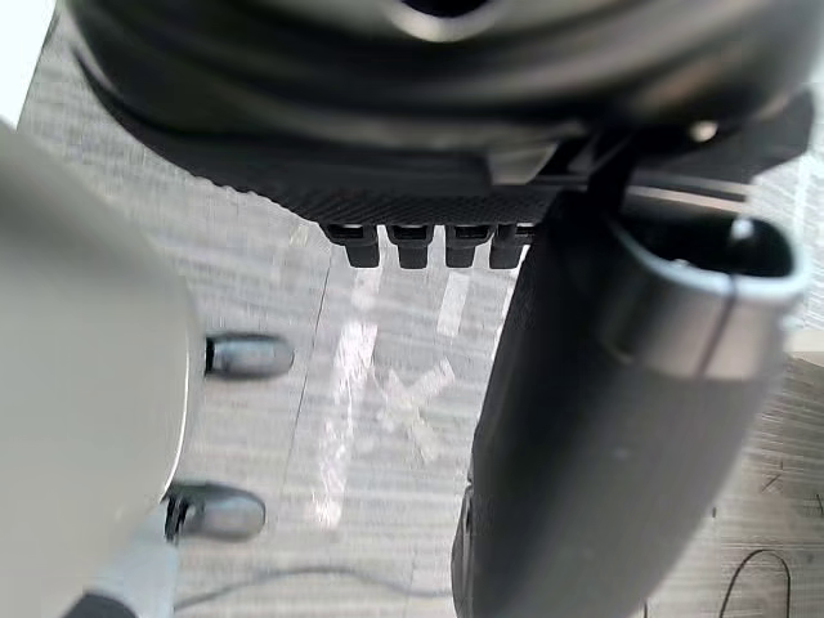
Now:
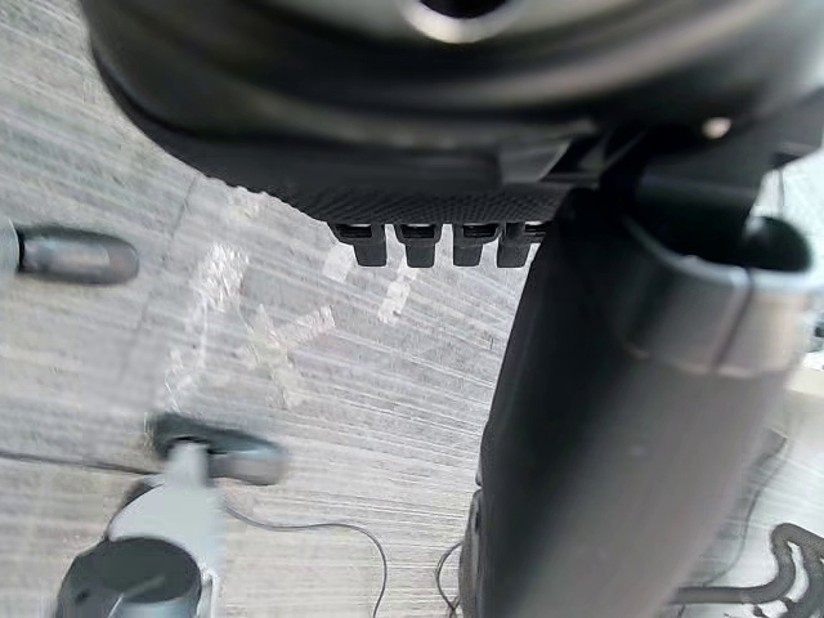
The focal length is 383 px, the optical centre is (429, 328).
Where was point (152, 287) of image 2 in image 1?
[307, 371]
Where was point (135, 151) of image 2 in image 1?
[283, 261]
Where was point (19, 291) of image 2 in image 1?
[209, 394]
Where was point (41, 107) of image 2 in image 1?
[211, 241]
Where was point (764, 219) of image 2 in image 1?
on the gripper
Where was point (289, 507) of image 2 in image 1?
[443, 569]
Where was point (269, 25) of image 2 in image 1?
on the gripper
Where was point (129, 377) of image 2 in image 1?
[296, 455]
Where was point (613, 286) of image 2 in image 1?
on the gripper
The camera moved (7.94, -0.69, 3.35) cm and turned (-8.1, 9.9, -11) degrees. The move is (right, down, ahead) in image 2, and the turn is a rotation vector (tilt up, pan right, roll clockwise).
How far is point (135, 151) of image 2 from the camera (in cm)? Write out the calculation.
In image 1: (283, 261)
Lens distortion: small
With the camera's turn undone = (283, 261) rotated by (8.1, -9.9, 11) degrees = (217, 158)
Disparity in x = 217 − 135 = 82 px
Pixels from centre = 217 − 429 = -212 px
Depth = (focal length × move right − pixels from centre × move ahead) ÷ disparity = (383 × 7.94 − (-212) × 3.35) ÷ 82 = (3041.02 − (-710.2)) ÷ 82 = 3751.22 ÷ 82 = 45.7 cm
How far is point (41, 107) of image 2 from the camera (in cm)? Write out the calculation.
In image 1: (211, 241)
Lens distortion: too large to triangulate
Estimated depth ≈ 41.4 cm
